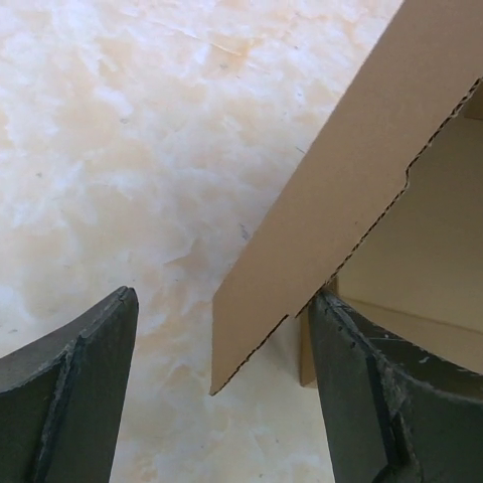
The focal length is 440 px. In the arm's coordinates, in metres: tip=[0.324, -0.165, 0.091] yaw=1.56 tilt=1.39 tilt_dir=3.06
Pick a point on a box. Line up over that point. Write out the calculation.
Box: pixel (455, 264)
Spot straight below the gripper: (160, 353)
Offset right in the image: about 0.151 m
Offset up in the image: about 0.052 m
Image right, in the arm's axes = (cos(yaw), sin(yaw)) = (cos(1.56), sin(1.56)) = (0.011, 1.000)
Image up, in the arm's axes = (-sin(yaw), cos(yaw)) = (-1.000, 0.011)
Move = offset right * image right + offset up * image up = 0.151 * (0.011, 1.000) + 0.052 * (-1.000, 0.011) = (-0.050, 0.152) m
New position = tip + move = (0.324, -0.165) + (-0.050, 0.152) = (0.274, -0.013) m
Length of the move = sqrt((-0.050)^2 + 0.152^2) = 0.160 m
Lined up to begin with (within 0.02 m)? 0.160 >= 0.02, so no
